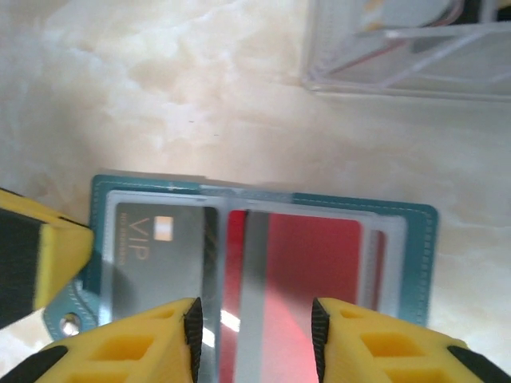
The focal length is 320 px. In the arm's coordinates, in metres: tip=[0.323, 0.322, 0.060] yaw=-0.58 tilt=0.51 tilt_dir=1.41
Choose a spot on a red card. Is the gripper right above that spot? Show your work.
Red card: pixel (319, 256)
Where the gripper would land: (277, 281)
Gap right in the picture ≈ 0.017 m
Gap up in the picture ≈ 0.010 m
Picture right, in the arm's axes = (cos(yaw), sin(yaw)) = (cos(-0.58), sin(-0.58)) = (0.836, -0.548)
Picture up, in the arm's axes = (-sin(yaw), cos(yaw)) = (0.548, 0.836)
Move = gap right × picture right + gap up × picture up = 0.017 × (0.836, -0.548) + 0.010 × (0.548, 0.836) = (0.020, -0.001) m
Goal = tip + move = (0.323, 0.322) + (0.020, -0.001) = (0.343, 0.321) m
Length of the move = √(0.020² + (-0.001)²) = 0.02002 m
Lined up (within 0.02 m)? 0.02002 ≥ 0.02, so no
